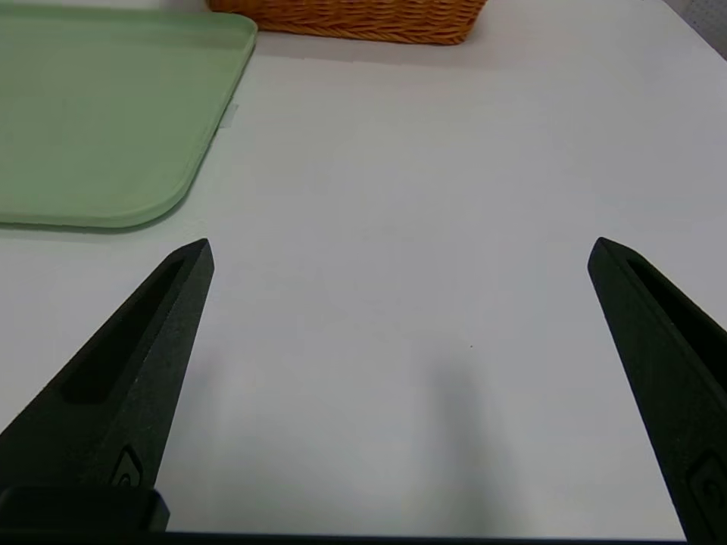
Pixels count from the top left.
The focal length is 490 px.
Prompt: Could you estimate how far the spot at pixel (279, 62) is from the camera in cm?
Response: Roughly 39.2 cm

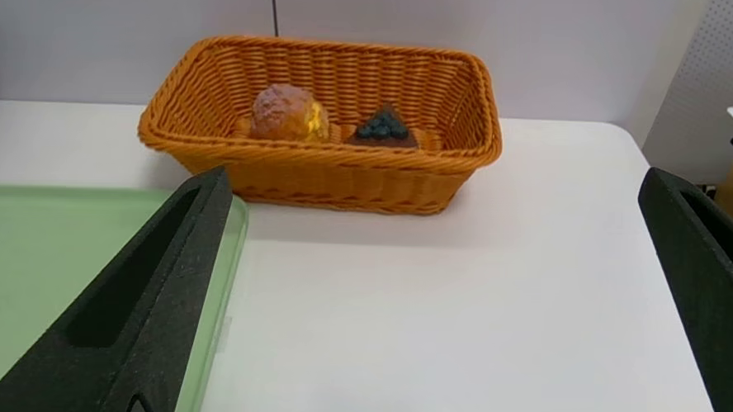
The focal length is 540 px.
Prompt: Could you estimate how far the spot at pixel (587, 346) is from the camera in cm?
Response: Roughly 38.6 cm

